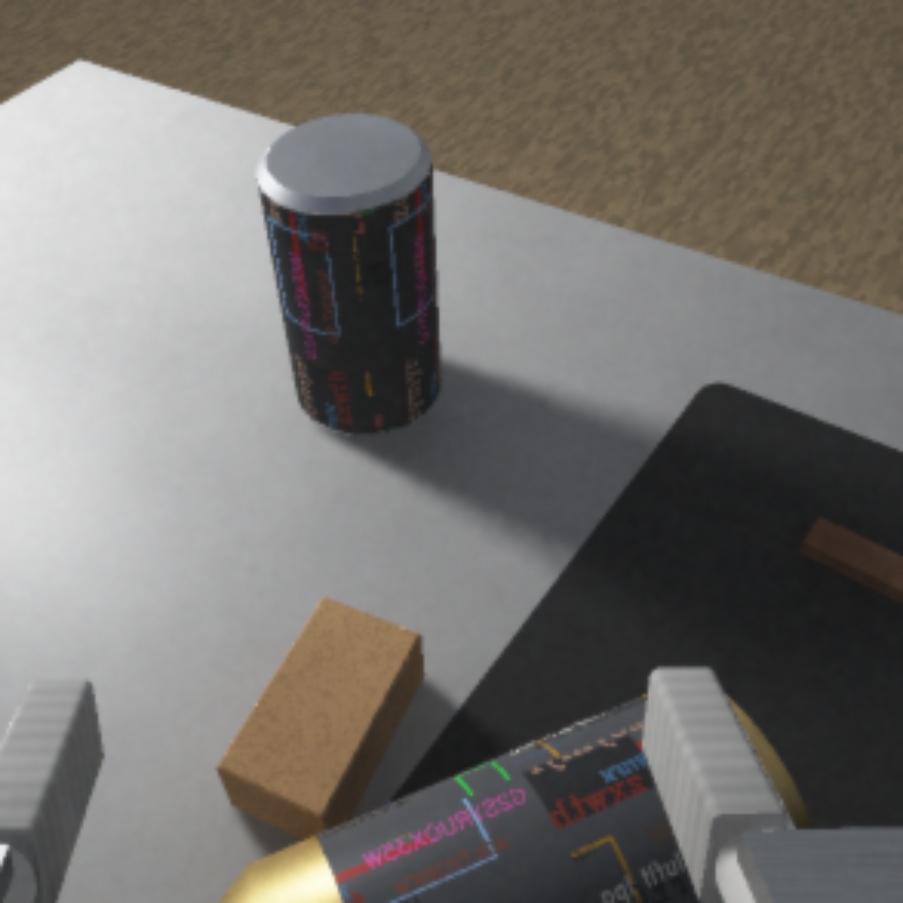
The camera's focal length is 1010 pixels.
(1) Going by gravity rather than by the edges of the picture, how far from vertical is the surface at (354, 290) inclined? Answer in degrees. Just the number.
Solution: 0
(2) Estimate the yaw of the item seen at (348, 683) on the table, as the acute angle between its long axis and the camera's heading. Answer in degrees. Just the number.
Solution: 25
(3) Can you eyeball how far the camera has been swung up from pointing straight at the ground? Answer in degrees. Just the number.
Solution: 43
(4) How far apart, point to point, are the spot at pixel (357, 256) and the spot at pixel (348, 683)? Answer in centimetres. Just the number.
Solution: 15
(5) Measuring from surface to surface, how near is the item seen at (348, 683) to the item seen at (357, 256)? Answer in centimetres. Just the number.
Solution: 10
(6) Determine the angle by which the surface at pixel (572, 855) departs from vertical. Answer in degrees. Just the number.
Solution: 79
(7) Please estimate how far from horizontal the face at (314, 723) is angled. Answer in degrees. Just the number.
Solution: 0
